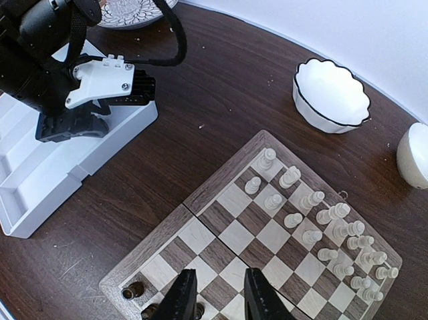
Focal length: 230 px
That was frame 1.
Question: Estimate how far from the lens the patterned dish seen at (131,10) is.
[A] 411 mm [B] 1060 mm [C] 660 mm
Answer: [A]

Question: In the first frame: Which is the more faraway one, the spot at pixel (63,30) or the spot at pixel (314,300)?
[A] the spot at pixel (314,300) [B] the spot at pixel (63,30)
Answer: [A]

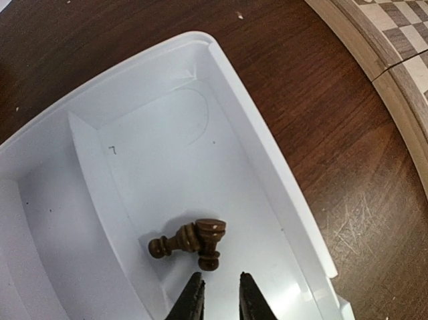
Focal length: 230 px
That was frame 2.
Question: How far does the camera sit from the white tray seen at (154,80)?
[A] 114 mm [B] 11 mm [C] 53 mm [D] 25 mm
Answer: [A]

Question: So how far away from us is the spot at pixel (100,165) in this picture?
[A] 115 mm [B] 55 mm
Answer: [A]

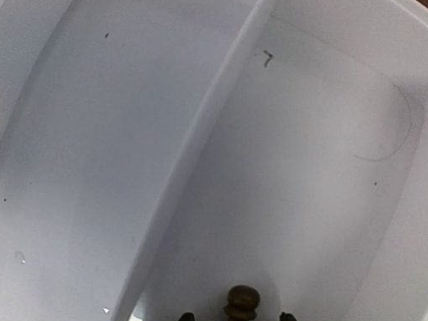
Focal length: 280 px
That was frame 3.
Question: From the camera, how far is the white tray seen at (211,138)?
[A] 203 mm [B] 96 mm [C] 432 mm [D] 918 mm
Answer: [B]

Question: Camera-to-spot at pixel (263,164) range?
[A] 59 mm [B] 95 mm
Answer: [B]

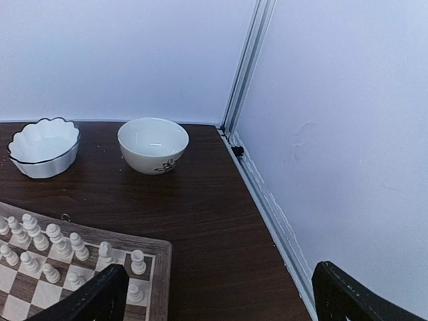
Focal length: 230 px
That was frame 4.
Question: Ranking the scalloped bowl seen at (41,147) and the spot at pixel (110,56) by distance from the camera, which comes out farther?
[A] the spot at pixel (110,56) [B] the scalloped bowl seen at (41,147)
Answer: [A]

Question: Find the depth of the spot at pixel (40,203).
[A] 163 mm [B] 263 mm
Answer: [B]

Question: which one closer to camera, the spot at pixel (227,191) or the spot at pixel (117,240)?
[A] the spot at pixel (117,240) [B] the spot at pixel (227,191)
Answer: [A]

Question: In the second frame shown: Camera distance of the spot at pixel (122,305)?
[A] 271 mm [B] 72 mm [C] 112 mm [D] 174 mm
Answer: [C]

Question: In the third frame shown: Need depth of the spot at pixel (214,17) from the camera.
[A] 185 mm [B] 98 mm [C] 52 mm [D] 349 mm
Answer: [B]

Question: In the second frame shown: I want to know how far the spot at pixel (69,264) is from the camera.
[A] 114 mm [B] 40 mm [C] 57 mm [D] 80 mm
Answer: [A]

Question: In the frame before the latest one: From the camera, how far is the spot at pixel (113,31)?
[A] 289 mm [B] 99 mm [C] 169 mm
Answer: [B]

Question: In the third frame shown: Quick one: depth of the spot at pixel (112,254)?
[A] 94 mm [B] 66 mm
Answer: [A]

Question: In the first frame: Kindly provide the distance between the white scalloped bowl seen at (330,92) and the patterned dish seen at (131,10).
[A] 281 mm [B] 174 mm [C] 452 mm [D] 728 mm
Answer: [C]

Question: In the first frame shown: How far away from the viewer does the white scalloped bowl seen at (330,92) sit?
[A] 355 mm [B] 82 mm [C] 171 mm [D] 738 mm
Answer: [A]

